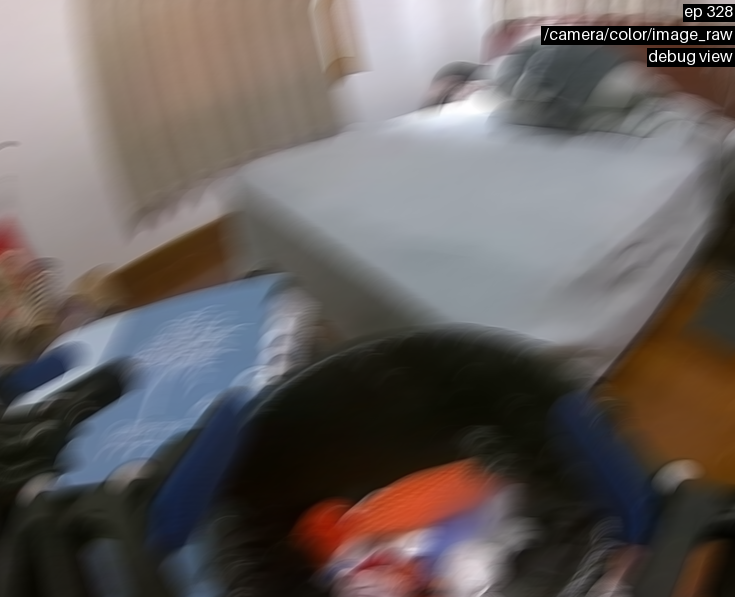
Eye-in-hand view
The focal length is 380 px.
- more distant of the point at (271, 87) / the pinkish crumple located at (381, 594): point at (271, 87)
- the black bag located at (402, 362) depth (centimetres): 39
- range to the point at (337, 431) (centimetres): 39
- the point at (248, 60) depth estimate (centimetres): 187
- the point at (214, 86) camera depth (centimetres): 185
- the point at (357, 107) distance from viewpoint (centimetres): 245
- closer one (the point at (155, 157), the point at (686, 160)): point at (686, 160)
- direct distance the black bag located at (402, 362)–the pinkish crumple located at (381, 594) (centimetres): 25
